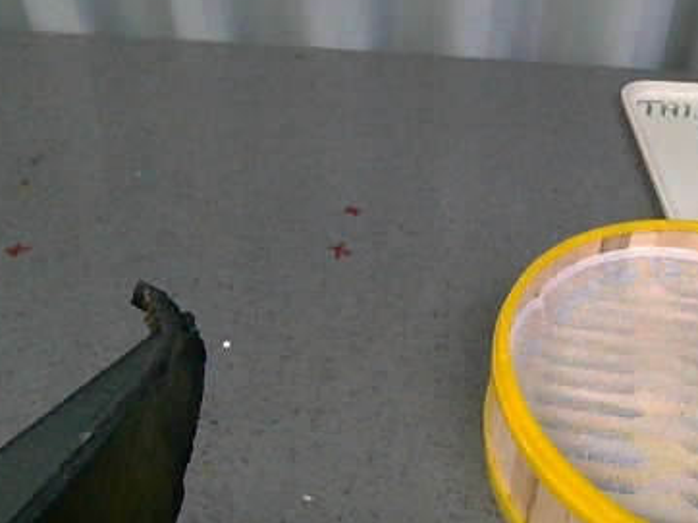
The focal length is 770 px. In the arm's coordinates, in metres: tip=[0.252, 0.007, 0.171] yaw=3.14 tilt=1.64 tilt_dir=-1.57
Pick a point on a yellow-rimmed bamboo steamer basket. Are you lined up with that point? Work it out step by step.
Yellow-rimmed bamboo steamer basket: pixel (683, 473)
Where the gripper would land if lowered straight down: below the image
Gap right in the image ≈ 0.102 m
Gap up in the image ≈ 0.165 m
Image right, in the arm's axes = (cos(yaw), sin(yaw)) = (cos(3.14), sin(3.14)) = (-1.000, 0.002)
Image up, in the arm's axes = (-sin(yaw), cos(yaw)) = (-0.002, -1.000)
Move = gap right × image right + gap up × image up = 0.102 × (-1.000, 0.002) + 0.165 × (-0.002, -1.000) = (-0.102, -0.165) m
Goal = tip + move = (0.252, 0.007) + (-0.102, -0.165) = (0.150, -0.158) m
Distance to move = √((-0.102)² + (-0.165)²) = 0.194 m
Lined up (within 0.02 m)? 0.194 ≥ 0.02, so no
